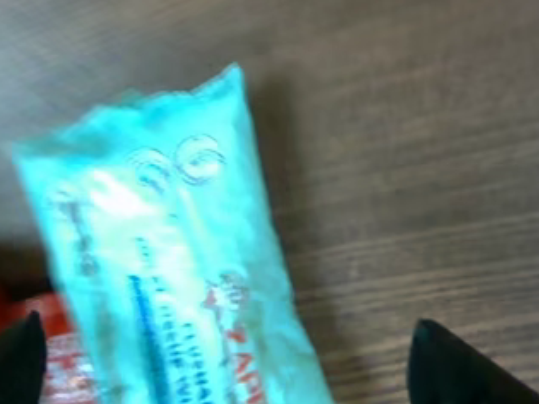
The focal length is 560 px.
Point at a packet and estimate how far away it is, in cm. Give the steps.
Position in the image: (141, 178)
Edge pixels: (75, 319), (280, 260)
Size in pixels = sqrt((280 - 75)^2 + (319 - 260)^2) = 213 px
Physical size ≈ 6.5 cm
Distance = focal length * physical size / size in pixels = 560 * 6.5 / 213 = 17.1 cm
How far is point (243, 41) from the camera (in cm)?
18.1
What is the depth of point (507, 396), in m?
0.066
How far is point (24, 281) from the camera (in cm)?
20.9
